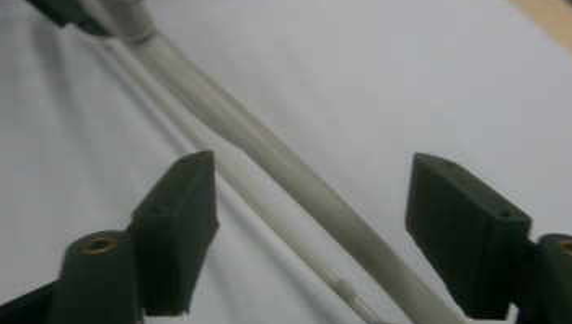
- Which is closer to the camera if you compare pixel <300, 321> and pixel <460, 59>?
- Pixel <300, 321>
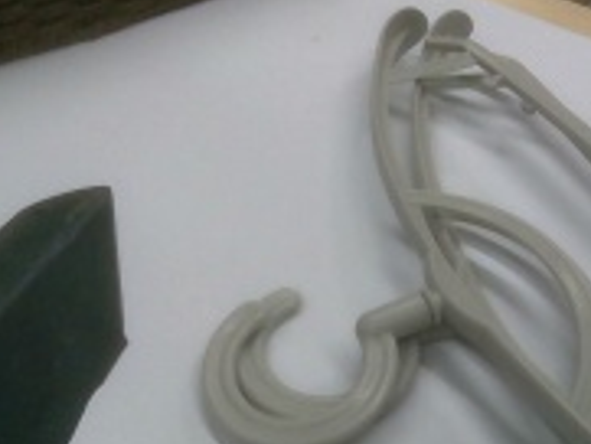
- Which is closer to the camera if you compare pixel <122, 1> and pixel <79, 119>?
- Pixel <79, 119>
